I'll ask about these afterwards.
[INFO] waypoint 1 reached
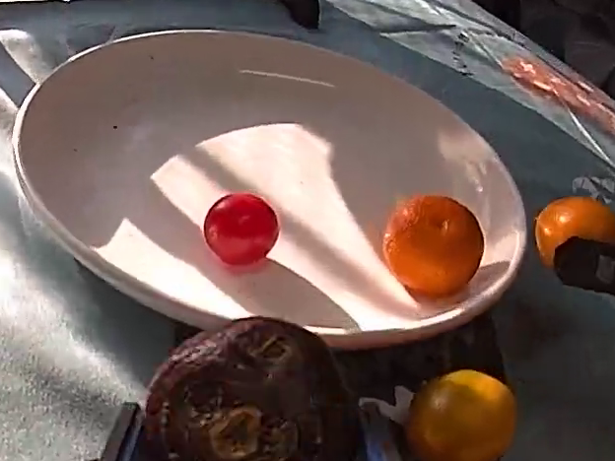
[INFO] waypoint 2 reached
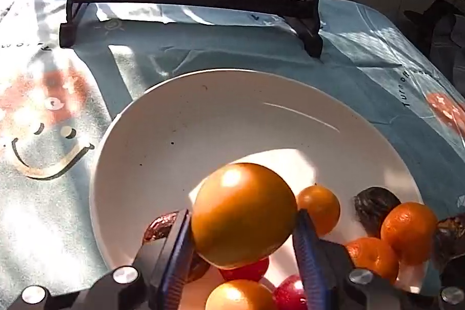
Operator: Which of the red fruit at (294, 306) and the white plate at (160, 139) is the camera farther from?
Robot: The white plate
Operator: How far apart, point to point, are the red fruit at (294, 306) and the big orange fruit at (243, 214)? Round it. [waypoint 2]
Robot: 9 cm
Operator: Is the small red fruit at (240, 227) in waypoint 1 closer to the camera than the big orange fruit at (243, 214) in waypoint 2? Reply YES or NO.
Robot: NO
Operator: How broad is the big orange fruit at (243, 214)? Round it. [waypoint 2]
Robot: 4 cm
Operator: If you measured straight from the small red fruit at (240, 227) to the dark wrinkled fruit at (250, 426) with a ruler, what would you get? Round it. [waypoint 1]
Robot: 15 cm
